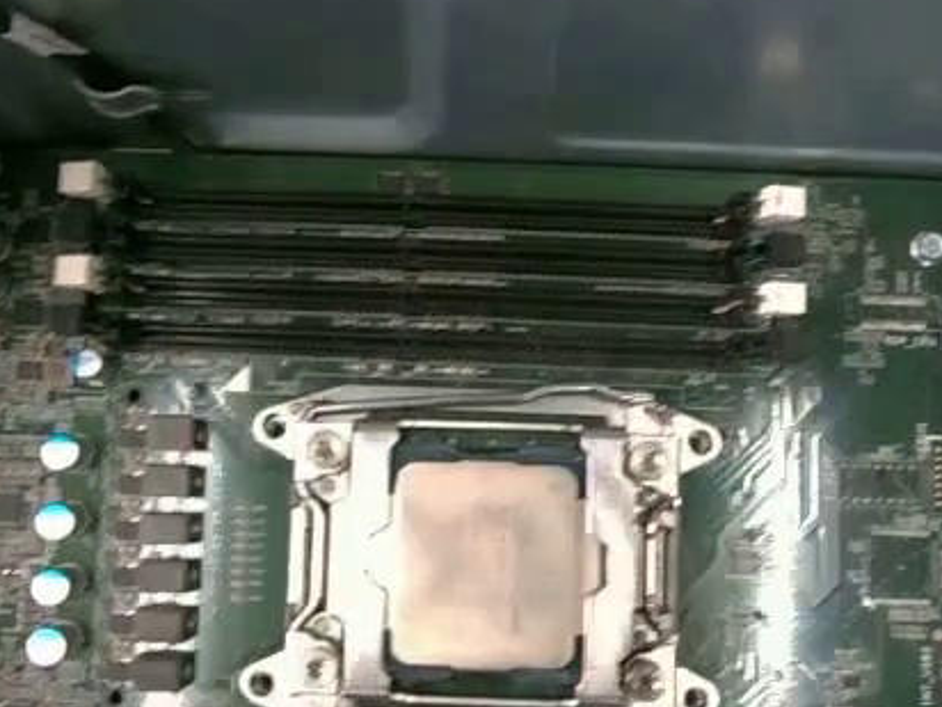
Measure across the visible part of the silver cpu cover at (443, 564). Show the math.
Real span ≈ 8.1 cm
Endpoints: (292, 563), (674, 567)
Apparent span = √((674 - 292)² + (567 - 563)²) = 382 px
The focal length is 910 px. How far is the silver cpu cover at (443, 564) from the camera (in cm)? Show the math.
Distance = focal length × real span / apparent span = 910 × 8.1 / 382 = 19.3 cm
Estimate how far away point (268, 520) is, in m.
0.20
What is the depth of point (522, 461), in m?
0.19
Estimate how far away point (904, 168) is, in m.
0.20
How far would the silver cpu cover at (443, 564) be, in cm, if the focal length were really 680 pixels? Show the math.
Distance = focal length × real span / apparent span = 680 × 8.1 / 382 = 14.4 cm
